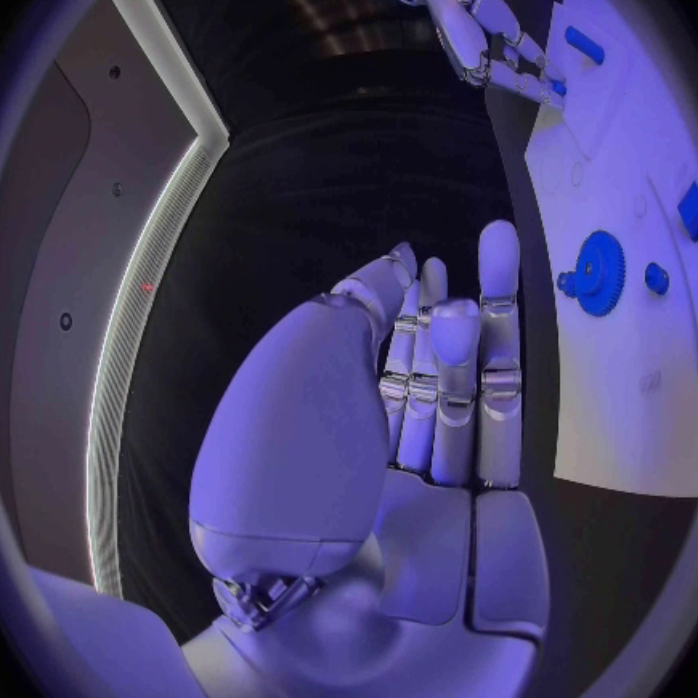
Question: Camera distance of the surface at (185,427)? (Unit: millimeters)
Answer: ~763 mm

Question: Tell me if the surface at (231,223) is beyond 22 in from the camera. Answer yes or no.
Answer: yes

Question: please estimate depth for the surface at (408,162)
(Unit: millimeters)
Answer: ~758 mm

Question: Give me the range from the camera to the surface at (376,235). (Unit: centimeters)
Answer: ~72.6 cm

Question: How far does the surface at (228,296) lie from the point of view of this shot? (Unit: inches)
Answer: ~33.6 in

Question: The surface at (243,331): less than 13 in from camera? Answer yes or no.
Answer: no

